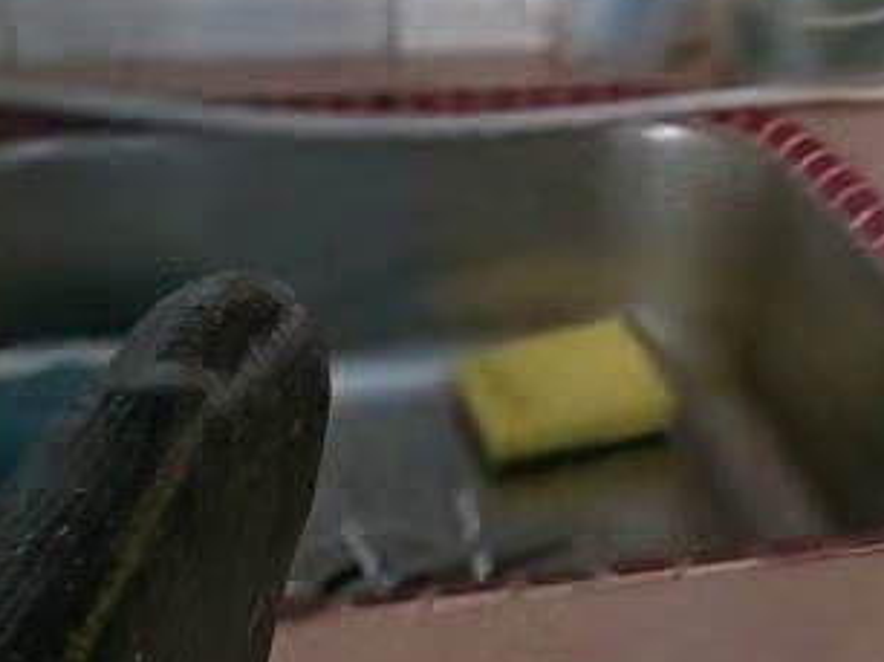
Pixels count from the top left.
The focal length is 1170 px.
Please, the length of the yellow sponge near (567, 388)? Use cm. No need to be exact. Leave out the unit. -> 10
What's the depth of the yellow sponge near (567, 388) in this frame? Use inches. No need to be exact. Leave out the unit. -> 23
